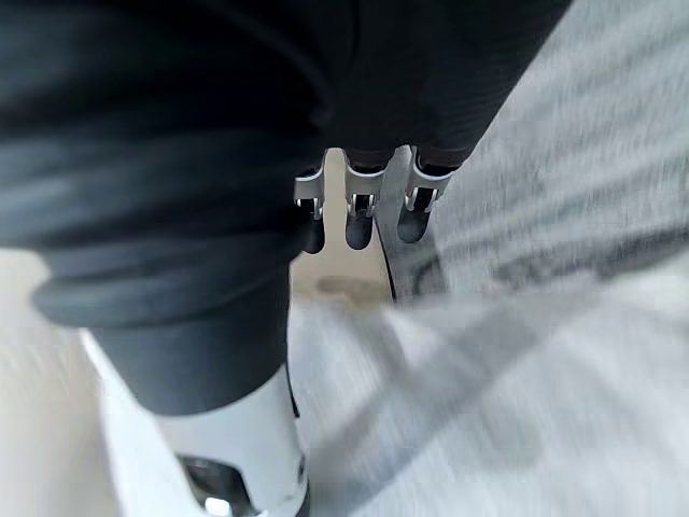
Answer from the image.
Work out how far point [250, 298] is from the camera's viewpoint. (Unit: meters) 0.06 meters
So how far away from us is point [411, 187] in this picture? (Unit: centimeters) 16 centimeters
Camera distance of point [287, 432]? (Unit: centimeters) 9 centimeters
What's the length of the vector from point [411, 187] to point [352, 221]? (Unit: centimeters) 4 centimeters
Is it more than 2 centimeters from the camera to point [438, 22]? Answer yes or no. yes
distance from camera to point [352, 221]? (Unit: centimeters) 17 centimeters
